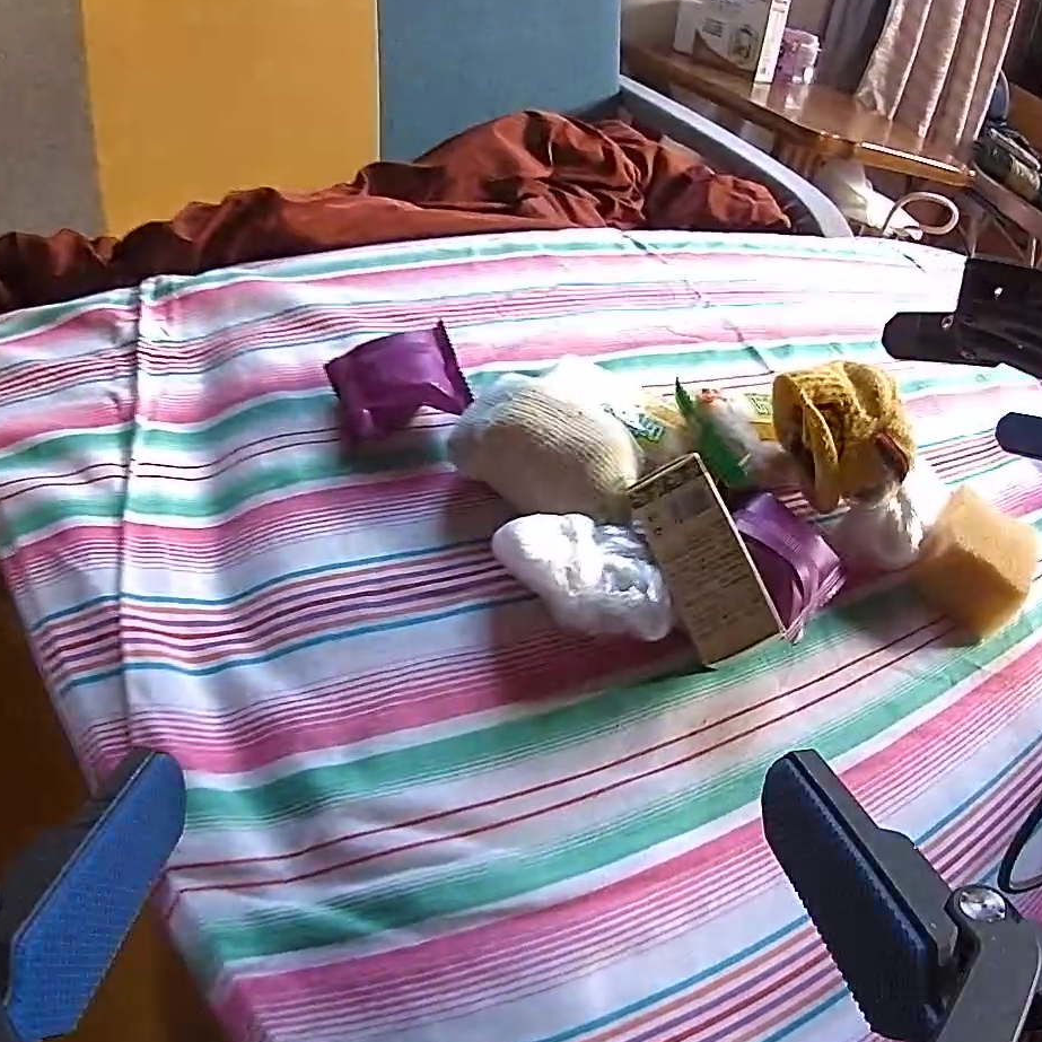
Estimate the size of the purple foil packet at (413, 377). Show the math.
Real size ≈ 5.5 cm
Edges: (341, 401), (457, 363)
Apparent size = √((457 − 341)² + (401 − 363)²) = 122 px
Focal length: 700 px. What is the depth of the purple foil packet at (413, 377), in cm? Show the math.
Depth = focal length × real size / apparent size = 700 × 5.5 / 122 = 31.6 cm
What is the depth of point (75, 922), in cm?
7.2
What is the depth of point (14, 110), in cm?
59.9
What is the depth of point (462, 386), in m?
0.303
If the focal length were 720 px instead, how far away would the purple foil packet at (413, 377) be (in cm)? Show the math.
Depth = focal length × real size / apparent size = 720 × 5.5 / 122 = 32.5 cm
